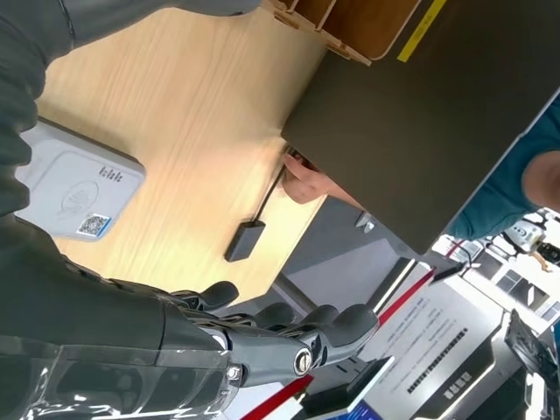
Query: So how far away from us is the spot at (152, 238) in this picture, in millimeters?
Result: Roughly 459 mm.
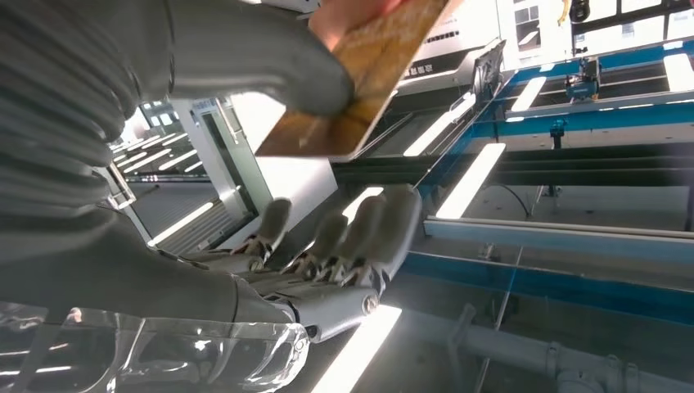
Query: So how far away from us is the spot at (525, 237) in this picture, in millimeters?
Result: Roughly 2100 mm.
